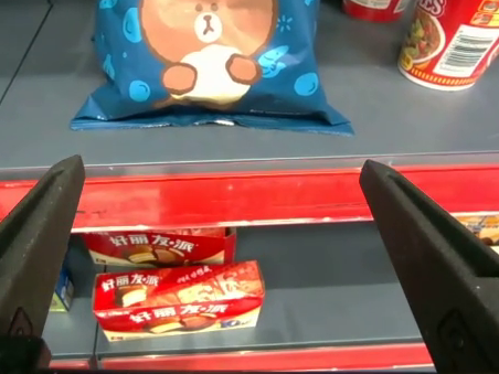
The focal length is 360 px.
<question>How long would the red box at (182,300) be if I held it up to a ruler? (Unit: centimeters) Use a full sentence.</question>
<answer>The longest side of the red box at (182,300) is approximately 23.5 cm.</answer>
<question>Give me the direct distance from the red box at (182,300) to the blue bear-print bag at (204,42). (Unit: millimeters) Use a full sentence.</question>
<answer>Measured point to point, the red box at (182,300) and the blue bear-print bag at (204,42) are 365 mm apart.</answer>
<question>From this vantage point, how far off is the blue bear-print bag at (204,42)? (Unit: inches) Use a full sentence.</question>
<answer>In camera coordinates, the blue bear-print bag at (204,42) has a depth of 9.1 in.</answer>
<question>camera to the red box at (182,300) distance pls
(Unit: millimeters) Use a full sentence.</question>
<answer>The estimated depth of the red box at (182,300) from the camera is 493 mm.</answer>
